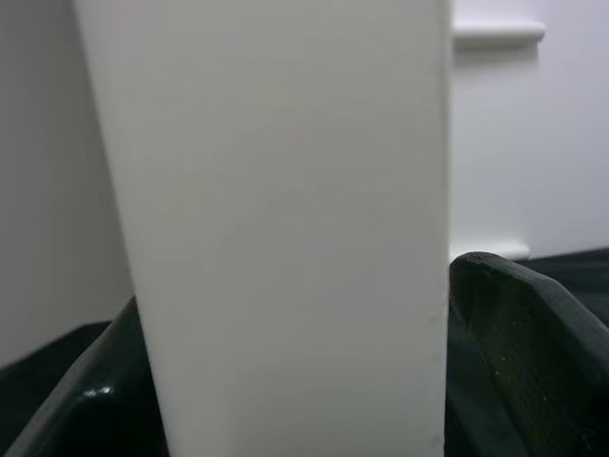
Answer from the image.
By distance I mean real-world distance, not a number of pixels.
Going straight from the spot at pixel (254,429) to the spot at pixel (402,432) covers 2.4 centimeters.
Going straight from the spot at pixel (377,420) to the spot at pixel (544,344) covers 3.0 centimeters.
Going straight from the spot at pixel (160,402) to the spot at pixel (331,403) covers 2.7 centimeters.
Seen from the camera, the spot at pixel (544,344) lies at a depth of 6.4 centimeters.
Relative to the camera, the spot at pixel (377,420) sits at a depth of 6.2 centimeters.
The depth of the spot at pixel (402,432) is 6.3 centimeters.
